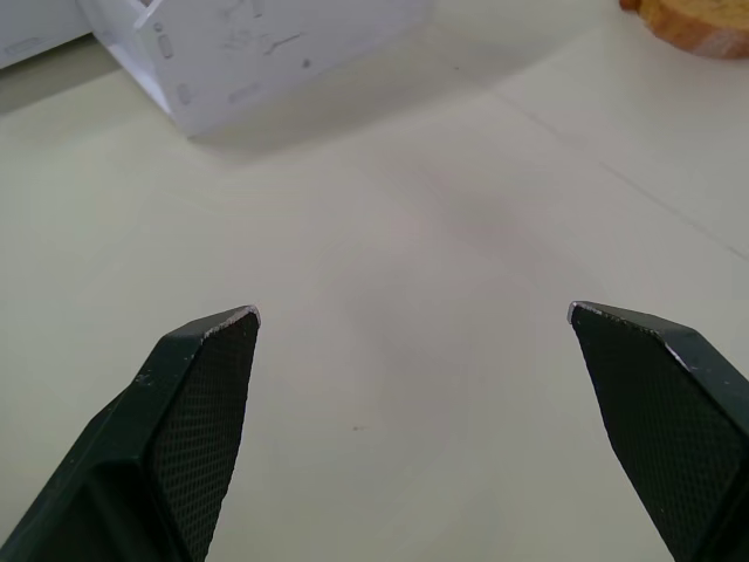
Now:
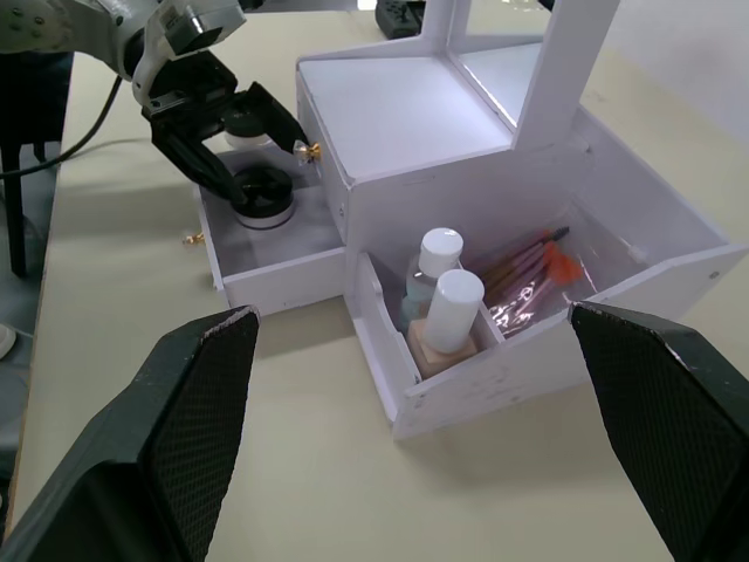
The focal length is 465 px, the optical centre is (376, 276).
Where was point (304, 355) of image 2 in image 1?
[65, 99]
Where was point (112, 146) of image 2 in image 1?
out of view
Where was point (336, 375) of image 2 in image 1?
[107, 106]
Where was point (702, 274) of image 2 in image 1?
out of view
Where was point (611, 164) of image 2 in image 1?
out of view
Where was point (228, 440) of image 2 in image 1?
on the gripper
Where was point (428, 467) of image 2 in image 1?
[228, 148]
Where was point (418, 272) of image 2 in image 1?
out of view
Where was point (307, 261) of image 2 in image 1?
out of view
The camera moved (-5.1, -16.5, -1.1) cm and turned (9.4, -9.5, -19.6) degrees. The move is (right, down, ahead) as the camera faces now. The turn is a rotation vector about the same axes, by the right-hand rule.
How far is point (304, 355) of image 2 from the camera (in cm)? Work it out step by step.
In image 1: (65, 99)
Lens distortion: small
Without the rotation = (65, 99) rotated by (-9.4, 9.5, 19.6) degrees = (232, 122)
Parallax in y = 122 - 355 = -233 px
Pixels from centre = 122 - 276 = -154 px
Depth = (focal length * move down - pixels from centre * move ahead) / parallax = (465 * (-16.5) - (-154) * (-1.1)) / (-233) = (-7672.5 - 169.4) / (-233) = -7841.9 / (-233) = 33.7 cm
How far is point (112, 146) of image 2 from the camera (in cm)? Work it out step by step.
In image 1: out of view, so can't triangulate
Depth ~ 46.2 cm
